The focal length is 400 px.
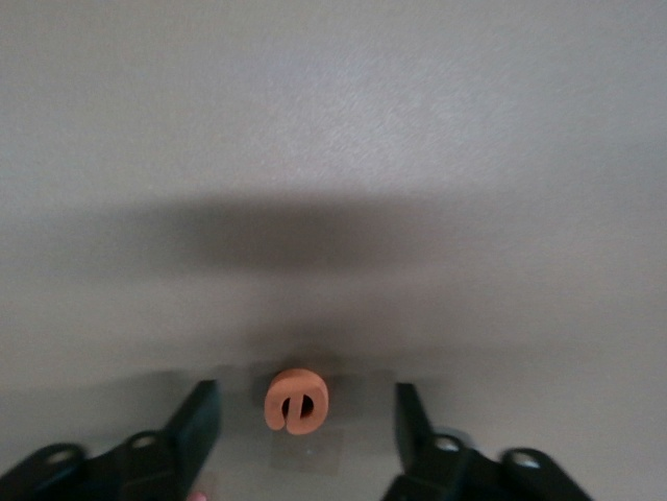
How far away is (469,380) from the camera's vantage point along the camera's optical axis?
16.6cm

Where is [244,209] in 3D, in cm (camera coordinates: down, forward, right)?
(-1.7, 15.6, -3.5)

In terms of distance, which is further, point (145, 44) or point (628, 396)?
point (628, 396)

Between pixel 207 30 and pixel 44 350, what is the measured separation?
143 millimetres

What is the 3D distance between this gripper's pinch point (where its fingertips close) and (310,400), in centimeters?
0.2

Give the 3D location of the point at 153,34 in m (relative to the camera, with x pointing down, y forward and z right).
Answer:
(-0.079, 0.146, -0.066)

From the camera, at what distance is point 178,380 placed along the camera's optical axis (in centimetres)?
16.8

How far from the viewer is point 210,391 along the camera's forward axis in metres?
0.145

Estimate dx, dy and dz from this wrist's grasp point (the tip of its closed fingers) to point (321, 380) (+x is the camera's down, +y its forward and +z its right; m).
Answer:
(-0.008, 0.000, 0.005)

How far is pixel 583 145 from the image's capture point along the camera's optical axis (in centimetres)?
15.0

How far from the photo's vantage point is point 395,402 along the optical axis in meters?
0.146

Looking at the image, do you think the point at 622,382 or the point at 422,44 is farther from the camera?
the point at 622,382

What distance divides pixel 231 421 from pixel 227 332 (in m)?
0.040

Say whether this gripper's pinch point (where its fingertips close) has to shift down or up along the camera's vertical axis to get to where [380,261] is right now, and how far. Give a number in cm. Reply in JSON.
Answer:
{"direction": "up", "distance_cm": 5.6}

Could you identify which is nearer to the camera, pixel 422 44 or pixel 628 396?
pixel 422 44

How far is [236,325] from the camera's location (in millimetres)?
163

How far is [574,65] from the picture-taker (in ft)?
0.478

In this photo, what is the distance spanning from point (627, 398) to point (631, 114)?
0.114 metres

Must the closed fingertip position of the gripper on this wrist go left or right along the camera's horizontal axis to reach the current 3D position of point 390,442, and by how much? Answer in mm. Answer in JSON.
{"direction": "right", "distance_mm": 34}

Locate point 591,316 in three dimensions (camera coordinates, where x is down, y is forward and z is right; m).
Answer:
(0.026, 0.161, 0.103)

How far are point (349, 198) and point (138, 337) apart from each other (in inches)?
4.06

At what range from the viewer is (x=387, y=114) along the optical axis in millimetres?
149

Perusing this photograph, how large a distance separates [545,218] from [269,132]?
0.363 ft

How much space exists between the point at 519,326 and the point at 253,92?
138 mm

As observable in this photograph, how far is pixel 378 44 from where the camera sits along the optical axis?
145 mm
